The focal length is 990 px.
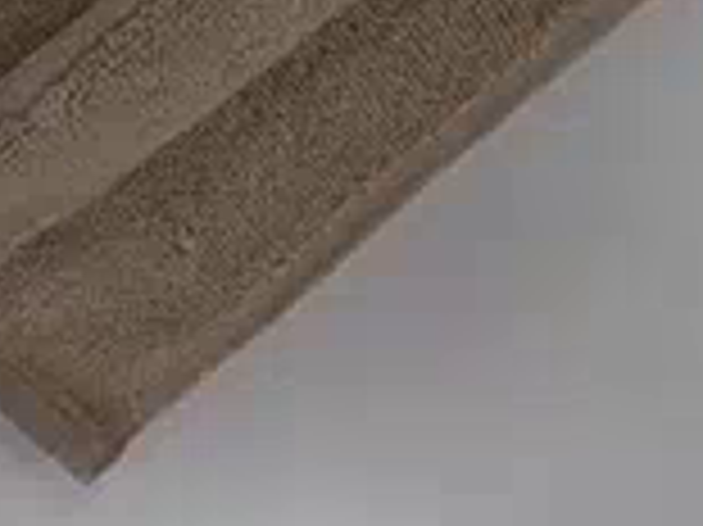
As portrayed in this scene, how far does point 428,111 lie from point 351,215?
30 millimetres

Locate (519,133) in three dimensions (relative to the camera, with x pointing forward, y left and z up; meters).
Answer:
(0.251, -0.039, 0.031)

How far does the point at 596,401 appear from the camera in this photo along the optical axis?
27.5 cm

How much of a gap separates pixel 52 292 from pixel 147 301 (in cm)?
2.3

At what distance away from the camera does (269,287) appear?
0.787 feet

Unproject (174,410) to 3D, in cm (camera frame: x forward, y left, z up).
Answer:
(24.4, 4.5, -3.7)

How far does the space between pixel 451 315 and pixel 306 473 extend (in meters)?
0.06

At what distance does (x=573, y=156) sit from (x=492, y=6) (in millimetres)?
44

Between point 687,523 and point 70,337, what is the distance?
0.18 meters

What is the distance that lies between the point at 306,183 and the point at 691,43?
0.326 ft

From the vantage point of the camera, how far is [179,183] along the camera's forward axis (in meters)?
0.23

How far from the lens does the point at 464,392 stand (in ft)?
0.87

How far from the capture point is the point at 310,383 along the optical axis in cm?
25.2

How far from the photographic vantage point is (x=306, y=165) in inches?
9.19

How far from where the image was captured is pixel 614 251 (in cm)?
26.6

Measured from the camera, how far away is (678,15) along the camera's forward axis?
0.838 feet

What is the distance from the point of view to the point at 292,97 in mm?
227

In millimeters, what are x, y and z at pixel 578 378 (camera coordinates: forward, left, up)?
(272, -58, -31)
